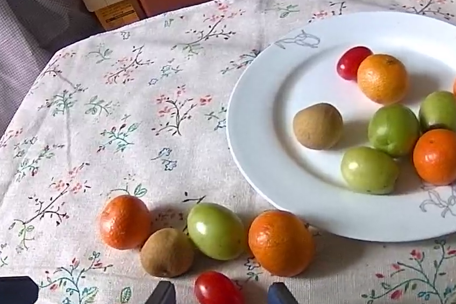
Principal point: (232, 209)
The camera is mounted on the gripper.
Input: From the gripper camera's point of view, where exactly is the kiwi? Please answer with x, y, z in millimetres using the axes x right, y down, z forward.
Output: [-27, 29, 207]
